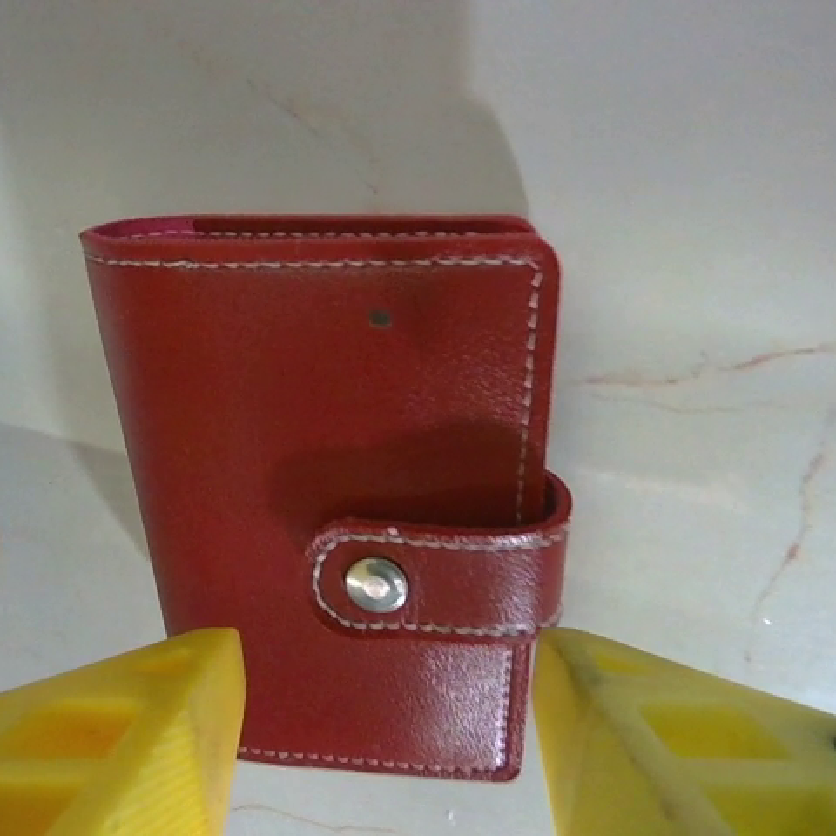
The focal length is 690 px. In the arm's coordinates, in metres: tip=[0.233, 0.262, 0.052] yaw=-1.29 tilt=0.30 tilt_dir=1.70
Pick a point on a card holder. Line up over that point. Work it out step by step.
Card holder: pixel (333, 401)
Spot straight below the gripper: (416, 597)
Error right in the picture: about -0.014 m
Error up in the picture: about 0.030 m
Picture right, in the arm's axes = (cos(yaw), sin(yaw)) = (cos(-1.29), sin(-1.29)) = (0.277, -0.961)
Picture up, in the arm's axes = (-sin(yaw), cos(yaw)) = (0.961, 0.277)
Move = error right * picture right + error up * picture up = -0.014 * (0.277, -0.961) + 0.030 * (0.961, 0.277) = (0.025, 0.022) m
Target = tip + move = (0.233, 0.262) + (0.025, 0.022) = (0.258, 0.284) m
Distance to move = sqrt(0.025^2 + 0.022^2) = 0.033 m
Lined up to begin with (within 0.02 m)? 0.033 >= 0.02, so no
